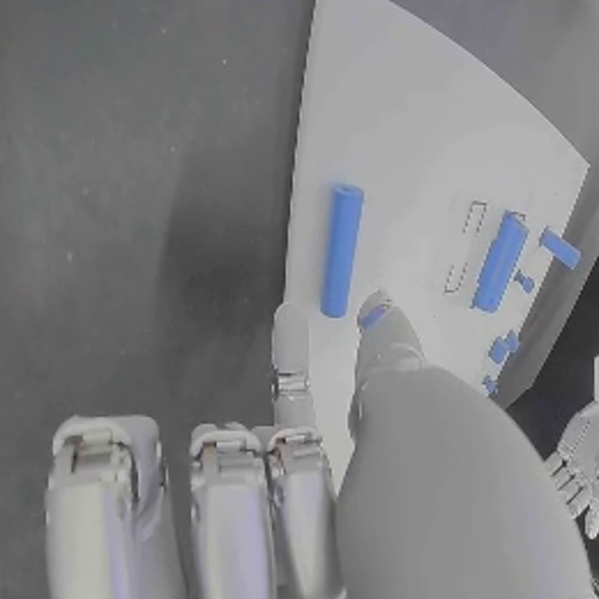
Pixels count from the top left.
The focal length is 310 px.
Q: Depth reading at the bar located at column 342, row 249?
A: 0.139 m
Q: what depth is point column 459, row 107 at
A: 0.156 m
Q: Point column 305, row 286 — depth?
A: 0.157 m
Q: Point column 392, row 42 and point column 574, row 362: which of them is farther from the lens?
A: point column 574, row 362
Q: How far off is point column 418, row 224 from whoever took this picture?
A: 0.176 m
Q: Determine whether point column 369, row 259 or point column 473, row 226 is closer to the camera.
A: point column 369, row 259
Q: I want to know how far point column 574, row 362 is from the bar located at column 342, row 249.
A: 0.946 m
